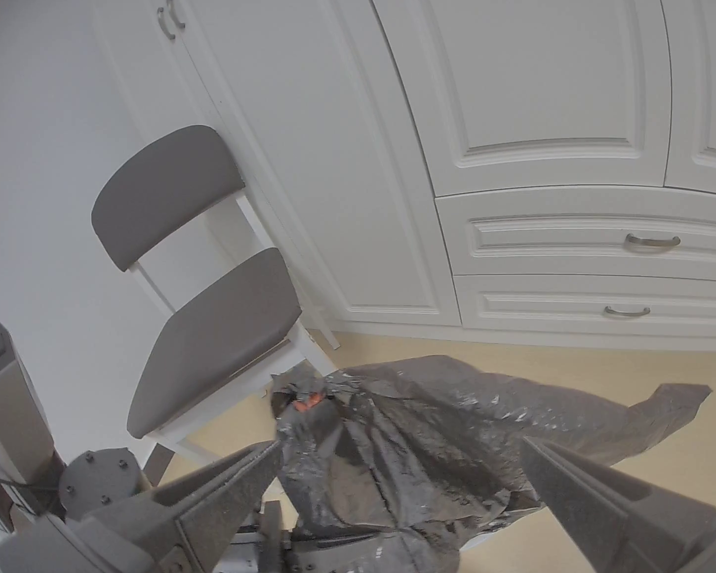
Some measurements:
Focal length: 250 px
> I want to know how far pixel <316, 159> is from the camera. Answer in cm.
49.4 cm
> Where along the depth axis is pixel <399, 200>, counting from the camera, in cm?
48.0 cm
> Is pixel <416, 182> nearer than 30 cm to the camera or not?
no
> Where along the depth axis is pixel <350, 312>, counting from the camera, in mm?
823 mm
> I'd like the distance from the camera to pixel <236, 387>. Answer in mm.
365 mm
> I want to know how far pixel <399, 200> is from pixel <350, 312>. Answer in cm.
43.7 cm
